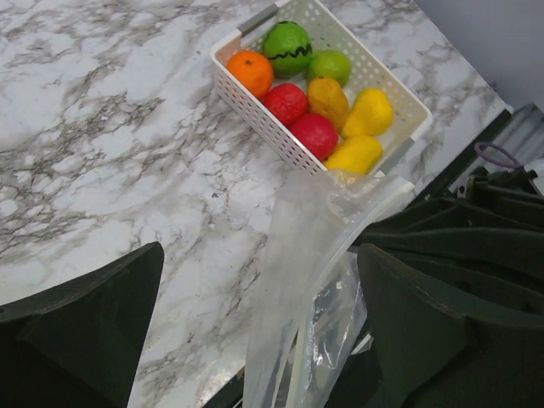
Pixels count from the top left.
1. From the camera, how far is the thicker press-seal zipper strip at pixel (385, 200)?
approximately 22.8 cm
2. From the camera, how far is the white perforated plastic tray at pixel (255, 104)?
approximately 46.4 cm
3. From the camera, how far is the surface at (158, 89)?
approximately 51.3 cm
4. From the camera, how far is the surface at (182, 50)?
approximately 53.8 cm
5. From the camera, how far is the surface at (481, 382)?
approximately 6.3 cm
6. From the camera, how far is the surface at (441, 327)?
approximately 7.5 cm
